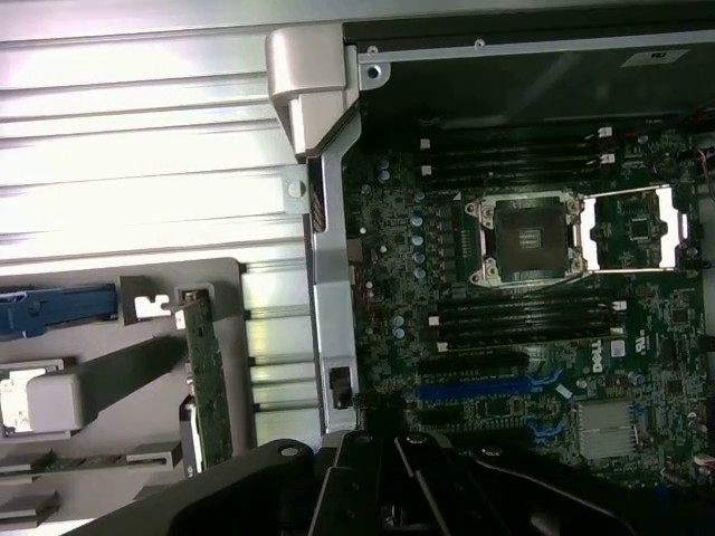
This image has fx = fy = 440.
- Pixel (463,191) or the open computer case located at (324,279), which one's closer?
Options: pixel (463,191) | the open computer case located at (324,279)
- the open computer case located at (324,279)
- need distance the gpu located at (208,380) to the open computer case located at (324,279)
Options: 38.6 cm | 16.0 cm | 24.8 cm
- 16.0 cm
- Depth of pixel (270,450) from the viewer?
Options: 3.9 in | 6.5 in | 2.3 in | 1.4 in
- 3.9 in
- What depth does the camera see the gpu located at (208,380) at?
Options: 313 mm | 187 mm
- 313 mm
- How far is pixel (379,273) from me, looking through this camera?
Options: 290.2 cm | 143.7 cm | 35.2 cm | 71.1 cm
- 35.2 cm
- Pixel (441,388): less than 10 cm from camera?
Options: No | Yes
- No
